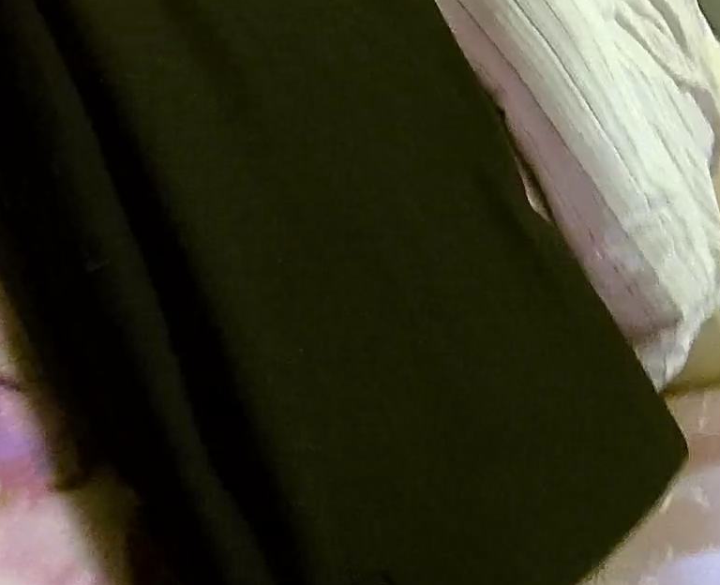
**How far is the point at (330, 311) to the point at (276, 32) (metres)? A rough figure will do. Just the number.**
0.11

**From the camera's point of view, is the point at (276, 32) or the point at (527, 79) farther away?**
point at (527, 79)

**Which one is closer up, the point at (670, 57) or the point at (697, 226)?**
point at (697, 226)

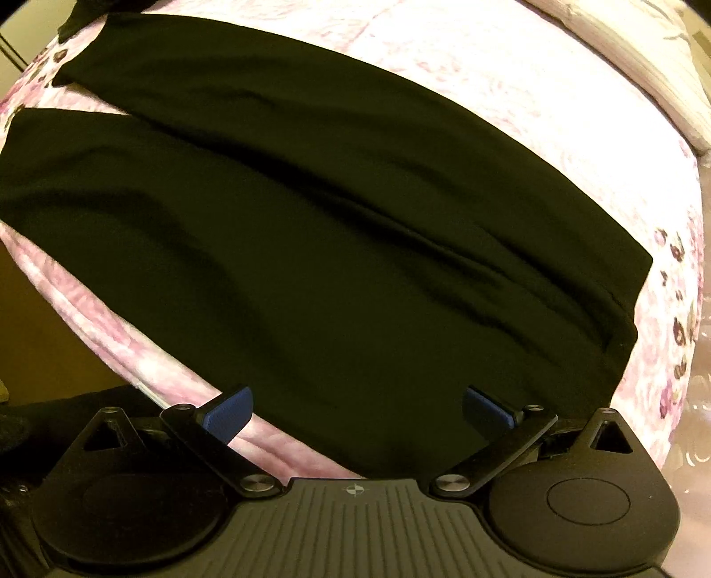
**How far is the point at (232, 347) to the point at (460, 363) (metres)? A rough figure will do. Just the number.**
0.20

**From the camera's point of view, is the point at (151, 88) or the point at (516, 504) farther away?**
point at (151, 88)

